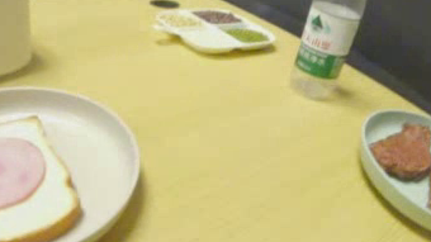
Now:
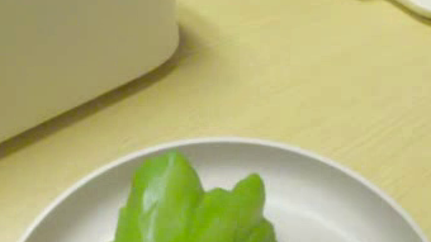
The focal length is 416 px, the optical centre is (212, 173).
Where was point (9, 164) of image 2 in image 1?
out of view
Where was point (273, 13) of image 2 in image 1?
[96, 50]
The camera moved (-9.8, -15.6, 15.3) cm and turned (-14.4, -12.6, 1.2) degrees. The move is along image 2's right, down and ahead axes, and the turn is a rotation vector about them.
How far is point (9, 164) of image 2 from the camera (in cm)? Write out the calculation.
Match in image 1: out of view, so can't triangulate
Depth by eye ≈ 23.1 cm
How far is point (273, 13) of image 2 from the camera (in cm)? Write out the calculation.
Match in image 1: (96, 50)
Lens distortion: too large to triangulate
Depth by eye ≈ 31.6 cm
